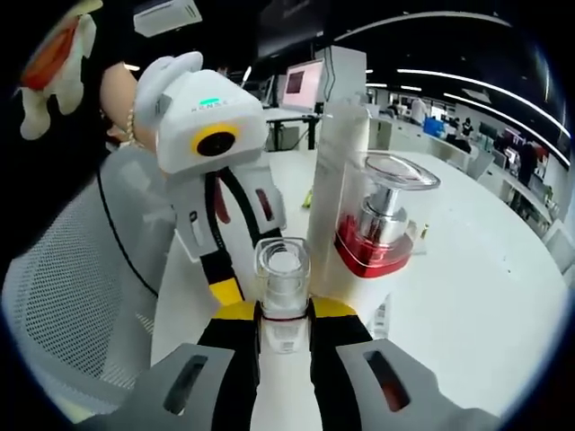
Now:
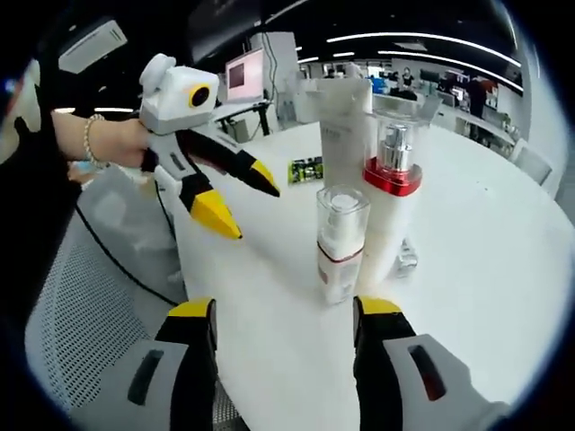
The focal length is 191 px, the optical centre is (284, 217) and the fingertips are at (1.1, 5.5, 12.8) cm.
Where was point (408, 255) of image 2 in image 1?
[379, 330]
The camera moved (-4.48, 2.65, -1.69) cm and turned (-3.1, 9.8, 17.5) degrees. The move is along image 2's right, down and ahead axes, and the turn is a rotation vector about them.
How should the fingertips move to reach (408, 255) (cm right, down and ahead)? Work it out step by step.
Match in image 1: (379, 330)
Lens distortion: large, but it has little effect on this depth
Corrected for the turn = (379, 330) rotated by (3.1, -9.8, -17.5) degrees = (364, 283)
Shift in x = 364 - 408 = -44 px
Pixels from centre = 364 - 284 = 80 px
Depth = (focal length · move right - pixels from centre · move ahead) / shift = (191 · (-4.48) - 80 · (-1.69)) / (-44) = (-855.68 - (-135.2)) / (-44) = -720.48 / (-44) = 16.4 cm
Right of the camera ≈ 12.8 cm
Down from the camera ≈ 3.9 cm
Offset = (right, down, depth) - fingertips = (12.8, 3.9, 16.4) - (1.1, 5.5, 12.8) = (11.7, -1.6, 3.6) cm
Between the fingers? no
